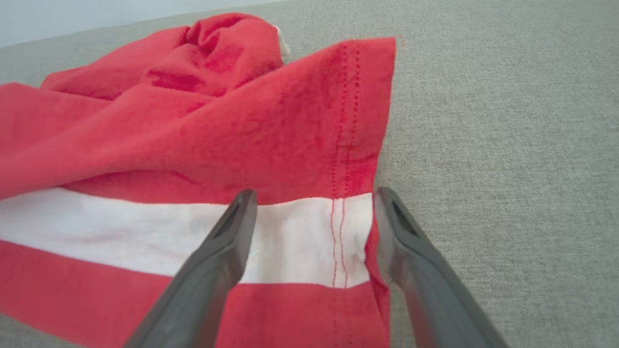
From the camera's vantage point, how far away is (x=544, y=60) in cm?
19.3

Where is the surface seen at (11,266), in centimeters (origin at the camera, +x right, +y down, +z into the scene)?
(-14.6, 4.5, 14.3)

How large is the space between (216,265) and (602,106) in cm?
22.3

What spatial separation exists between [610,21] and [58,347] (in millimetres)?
425

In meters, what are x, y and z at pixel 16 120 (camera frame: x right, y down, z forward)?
(-0.135, -0.025, 0.139)

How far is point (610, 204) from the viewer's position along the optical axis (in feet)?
0.409

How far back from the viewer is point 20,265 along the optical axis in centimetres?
14.3

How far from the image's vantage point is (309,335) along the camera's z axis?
0.107 meters

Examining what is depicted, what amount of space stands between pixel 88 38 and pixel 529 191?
0.462 meters

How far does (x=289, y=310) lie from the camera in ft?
0.372

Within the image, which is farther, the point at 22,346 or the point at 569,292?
the point at 22,346

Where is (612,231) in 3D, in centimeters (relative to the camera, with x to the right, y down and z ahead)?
(13.4, 2.5, 11.8)

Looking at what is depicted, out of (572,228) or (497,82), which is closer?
(572,228)

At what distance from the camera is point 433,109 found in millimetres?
178

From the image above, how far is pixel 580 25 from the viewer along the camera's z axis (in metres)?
0.219

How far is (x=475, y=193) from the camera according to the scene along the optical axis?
14.0cm

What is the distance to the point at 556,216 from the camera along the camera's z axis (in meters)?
0.126

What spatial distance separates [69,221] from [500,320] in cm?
19.4

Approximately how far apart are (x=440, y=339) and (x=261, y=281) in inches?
3.13

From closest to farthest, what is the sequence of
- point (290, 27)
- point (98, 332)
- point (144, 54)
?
point (98, 332)
point (144, 54)
point (290, 27)

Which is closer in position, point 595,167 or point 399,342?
point 399,342

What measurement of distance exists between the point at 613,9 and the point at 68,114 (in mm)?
400

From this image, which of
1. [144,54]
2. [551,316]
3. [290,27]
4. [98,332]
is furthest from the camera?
[290,27]
